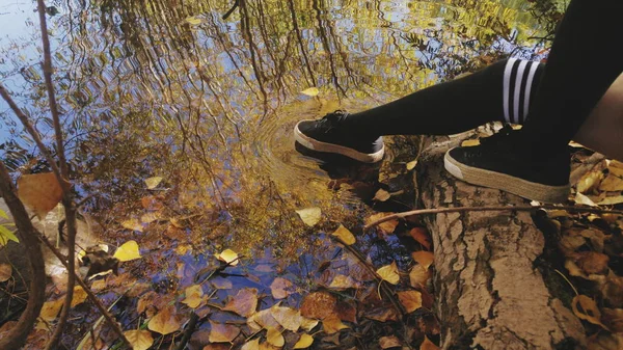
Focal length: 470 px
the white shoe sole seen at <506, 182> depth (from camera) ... 905 millimetres.
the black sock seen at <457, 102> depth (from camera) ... 941 millimetres.
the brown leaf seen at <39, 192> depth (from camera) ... 512 millimetres.
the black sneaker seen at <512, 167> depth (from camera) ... 893 millimetres.
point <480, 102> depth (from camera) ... 912 millimetres.
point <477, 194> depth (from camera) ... 927 millimetres.
